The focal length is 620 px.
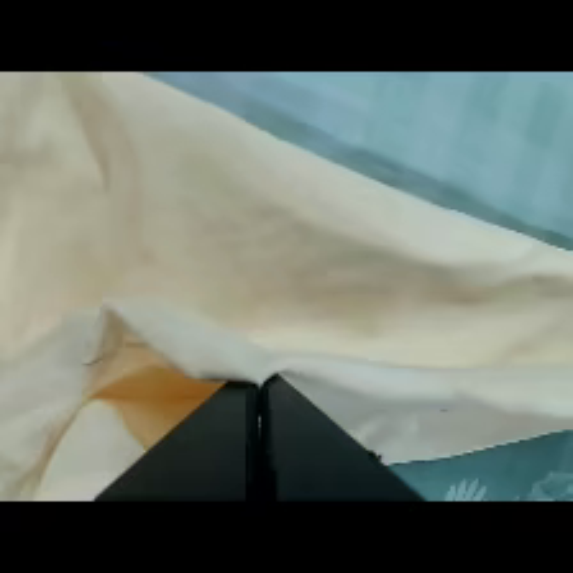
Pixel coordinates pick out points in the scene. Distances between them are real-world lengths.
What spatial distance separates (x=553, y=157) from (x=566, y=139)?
18mm

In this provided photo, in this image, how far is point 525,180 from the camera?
42.1cm

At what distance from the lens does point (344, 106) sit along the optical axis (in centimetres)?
29.8

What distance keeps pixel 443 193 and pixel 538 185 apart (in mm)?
110

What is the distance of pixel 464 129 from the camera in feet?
1.187

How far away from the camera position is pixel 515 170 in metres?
0.409

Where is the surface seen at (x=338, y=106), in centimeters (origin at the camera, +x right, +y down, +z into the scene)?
(3.5, -9.2, 29.6)

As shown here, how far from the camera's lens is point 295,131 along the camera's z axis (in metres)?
0.284

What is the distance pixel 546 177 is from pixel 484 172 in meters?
0.079

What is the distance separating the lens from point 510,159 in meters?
0.402

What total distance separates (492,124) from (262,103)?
7.10 inches

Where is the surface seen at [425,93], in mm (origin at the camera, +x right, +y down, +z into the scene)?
(86, -110, 332)

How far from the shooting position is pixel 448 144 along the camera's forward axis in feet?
1.173

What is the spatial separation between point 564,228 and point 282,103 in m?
0.303

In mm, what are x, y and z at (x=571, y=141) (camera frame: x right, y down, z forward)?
(219, -111, 443)

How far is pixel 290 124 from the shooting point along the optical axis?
11.04 inches

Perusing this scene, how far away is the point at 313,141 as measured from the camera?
0.292m
